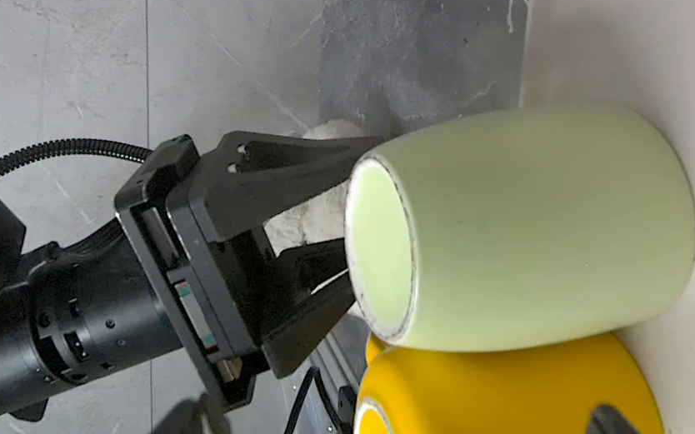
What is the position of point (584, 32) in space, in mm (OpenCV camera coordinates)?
(101, -73, 223)

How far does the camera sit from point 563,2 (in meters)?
0.231

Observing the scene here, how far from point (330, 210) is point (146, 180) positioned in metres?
0.167

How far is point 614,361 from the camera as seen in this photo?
22.2 cm

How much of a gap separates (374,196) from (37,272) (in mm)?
155

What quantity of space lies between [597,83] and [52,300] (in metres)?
0.237

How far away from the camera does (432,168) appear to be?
0.571 feet

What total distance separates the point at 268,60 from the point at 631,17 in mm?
515

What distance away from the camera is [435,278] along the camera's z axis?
0.554 feet

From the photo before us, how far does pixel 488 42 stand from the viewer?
0.972ft

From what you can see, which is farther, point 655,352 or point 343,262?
point 343,262

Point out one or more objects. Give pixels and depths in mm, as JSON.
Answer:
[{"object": "green mug", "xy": [531, 226], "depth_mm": 174}]

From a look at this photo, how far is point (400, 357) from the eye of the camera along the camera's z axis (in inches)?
8.64

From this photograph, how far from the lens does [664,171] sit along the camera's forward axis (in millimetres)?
187

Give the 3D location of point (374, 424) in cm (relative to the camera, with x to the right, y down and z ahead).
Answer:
(1.1, 6.9, 22.2)

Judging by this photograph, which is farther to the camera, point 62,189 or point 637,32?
point 62,189

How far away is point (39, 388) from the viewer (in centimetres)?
25.1

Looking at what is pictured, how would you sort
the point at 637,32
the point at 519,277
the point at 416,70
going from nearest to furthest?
the point at 519,277, the point at 637,32, the point at 416,70
